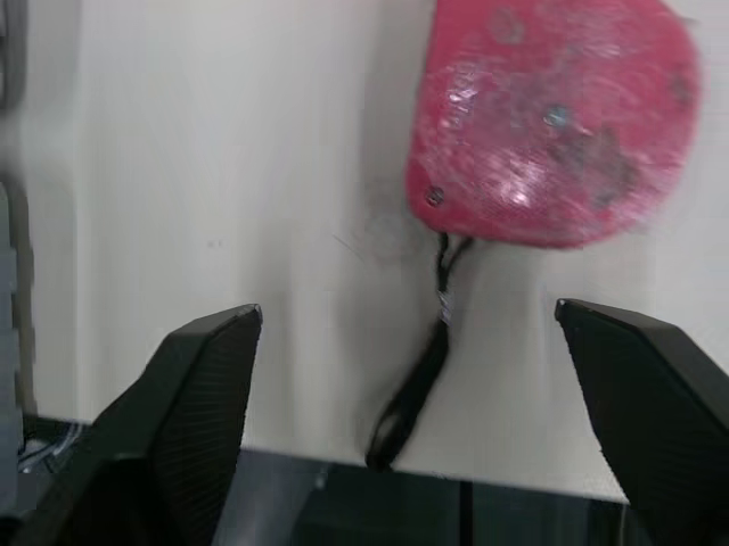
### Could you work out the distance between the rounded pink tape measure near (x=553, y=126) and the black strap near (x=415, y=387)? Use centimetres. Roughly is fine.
7 centimetres

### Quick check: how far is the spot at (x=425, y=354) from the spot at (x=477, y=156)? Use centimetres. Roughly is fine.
5 centimetres

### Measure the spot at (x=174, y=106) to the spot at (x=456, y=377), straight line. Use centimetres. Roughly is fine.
11 centimetres

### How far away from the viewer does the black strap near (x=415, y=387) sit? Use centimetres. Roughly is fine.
12 centimetres

